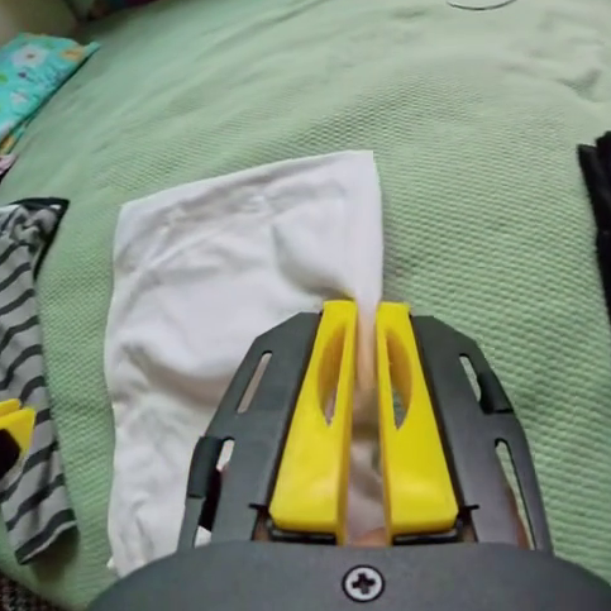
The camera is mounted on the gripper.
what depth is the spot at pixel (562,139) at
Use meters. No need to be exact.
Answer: 0.32 meters
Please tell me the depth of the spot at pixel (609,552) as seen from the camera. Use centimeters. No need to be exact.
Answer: 16 centimeters
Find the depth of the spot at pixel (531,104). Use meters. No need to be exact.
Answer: 0.36 meters
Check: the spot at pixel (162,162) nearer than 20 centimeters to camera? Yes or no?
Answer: no
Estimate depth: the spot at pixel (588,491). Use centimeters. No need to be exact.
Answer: 18 centimeters
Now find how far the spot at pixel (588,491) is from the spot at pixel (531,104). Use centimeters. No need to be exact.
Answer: 46 centimeters
